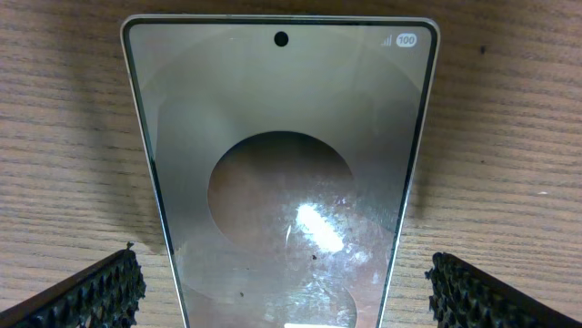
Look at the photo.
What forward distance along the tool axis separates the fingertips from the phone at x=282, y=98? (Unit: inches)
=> 0.3 inches
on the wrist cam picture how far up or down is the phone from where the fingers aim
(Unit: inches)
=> up: 2.1 inches
